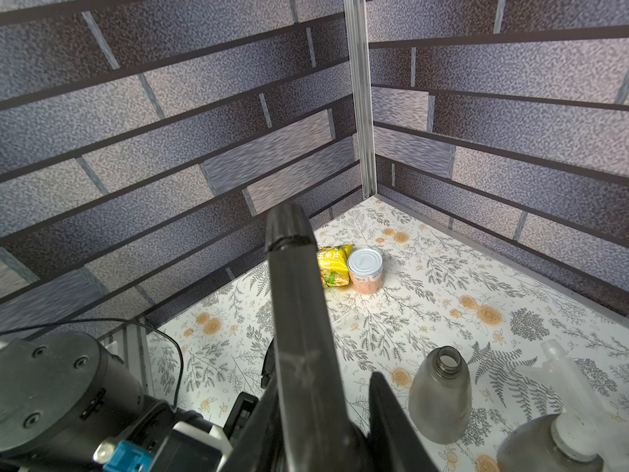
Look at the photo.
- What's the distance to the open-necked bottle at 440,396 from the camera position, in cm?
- Along the camera's viewing axis, the open-necked bottle at 440,396 is 30.5 cm out.
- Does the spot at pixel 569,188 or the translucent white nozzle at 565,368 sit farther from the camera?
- As for the spot at pixel 569,188 and the translucent white nozzle at 565,368, the farther away is the spot at pixel 569,188.
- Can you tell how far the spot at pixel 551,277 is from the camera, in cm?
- The spot at pixel 551,277 has a depth from the camera of 52.5 cm.
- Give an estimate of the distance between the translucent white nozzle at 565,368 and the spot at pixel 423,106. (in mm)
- A straight line from the translucent white nozzle at 565,368 to the spot at pixel 423,106 would be 546 mm long.
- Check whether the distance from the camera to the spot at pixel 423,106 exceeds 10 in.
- yes
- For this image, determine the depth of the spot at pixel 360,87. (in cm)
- From where the picture was taken, the spot at pixel 360,87 is about 71.1 cm away.
